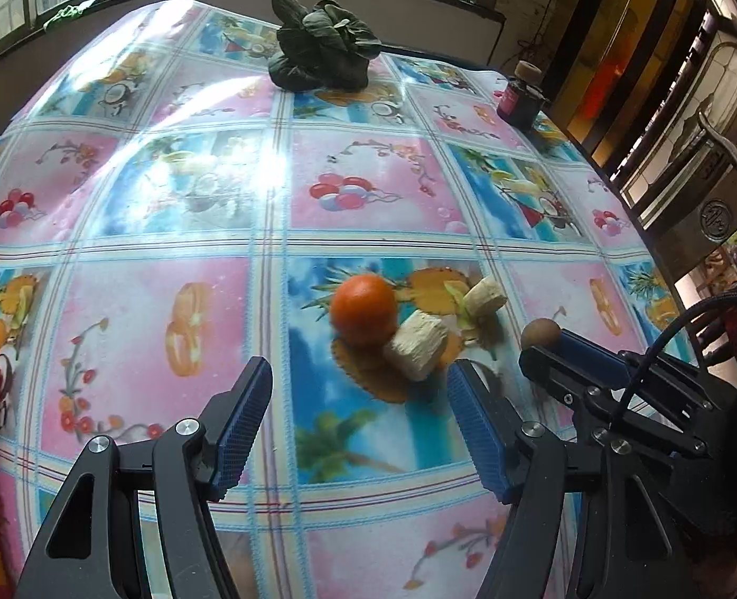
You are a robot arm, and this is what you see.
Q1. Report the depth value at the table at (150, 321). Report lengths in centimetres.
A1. Somewhere near 14.7 cm.

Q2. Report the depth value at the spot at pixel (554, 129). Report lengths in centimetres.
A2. Somewhere near 39.3 cm.

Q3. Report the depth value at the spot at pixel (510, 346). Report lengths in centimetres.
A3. Somewhere near 18.5 cm.

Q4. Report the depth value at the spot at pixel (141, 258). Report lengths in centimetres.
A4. Somewhere near 16.4 cm.

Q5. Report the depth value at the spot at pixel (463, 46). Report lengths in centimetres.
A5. Somewhere near 98.8 cm.

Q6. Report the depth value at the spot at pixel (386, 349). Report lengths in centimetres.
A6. Somewhere near 15.3 cm.

